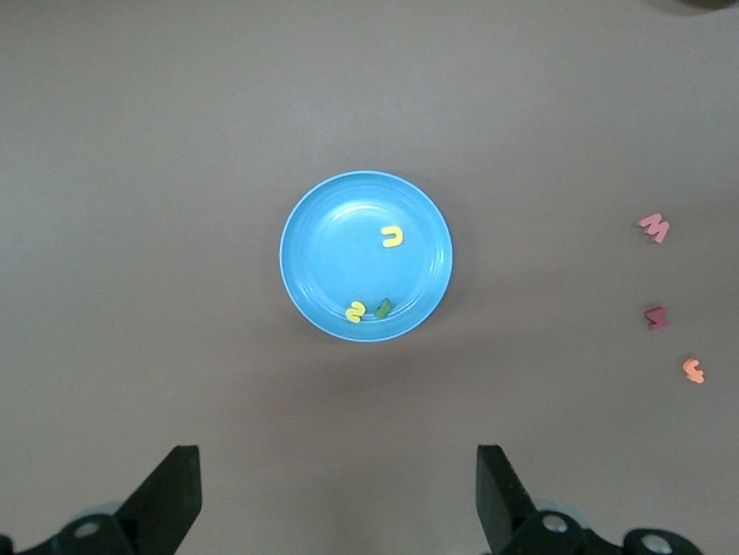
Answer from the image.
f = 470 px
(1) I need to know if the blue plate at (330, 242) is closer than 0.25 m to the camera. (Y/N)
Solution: N
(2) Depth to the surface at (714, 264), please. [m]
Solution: 0.559 m
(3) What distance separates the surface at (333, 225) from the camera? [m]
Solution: 0.551 m
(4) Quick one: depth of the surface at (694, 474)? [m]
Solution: 0.602 m
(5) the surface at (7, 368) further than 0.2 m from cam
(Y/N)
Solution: Y
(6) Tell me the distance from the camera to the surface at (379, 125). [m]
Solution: 0.539 m
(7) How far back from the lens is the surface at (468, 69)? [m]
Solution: 0.528 m
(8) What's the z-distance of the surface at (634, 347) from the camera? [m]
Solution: 0.576 m
